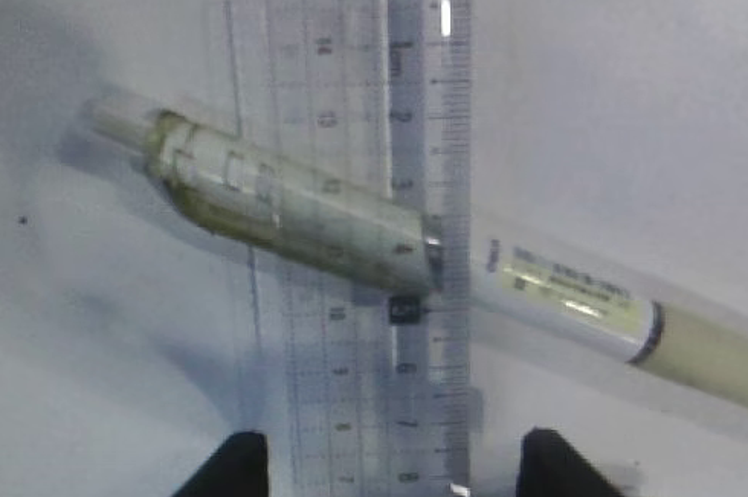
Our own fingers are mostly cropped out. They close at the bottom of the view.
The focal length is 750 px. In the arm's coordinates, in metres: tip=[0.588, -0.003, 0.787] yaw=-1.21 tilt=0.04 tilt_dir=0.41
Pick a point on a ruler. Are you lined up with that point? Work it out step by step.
Ruler: pixel (351, 44)
Where the gripper would land: (394, 437)
Offset right in the image ≈ -0.007 m
Offset up in the image ≈ 0.067 m
Image right, in the arm's axes = (cos(yaw), sin(yaw)) = (cos(-1.21), sin(-1.21)) = (0.353, -0.936)
Image up, in the arm's axes = (-sin(yaw), cos(yaw)) = (0.936, 0.353)
Move = offset right * image right + offset up * image up = -0.007 * (0.353, -0.936) + 0.067 * (0.936, 0.353) = (0.060, 0.030) m
Goal = tip + move = (0.588, -0.003) + (0.060, 0.030) = (0.648, 0.027) m
Distance to move = sqrt(0.060^2 + 0.030^2) = 0.067 m
Lined up (within 0.02 m)? 0.067 >= 0.02, so no
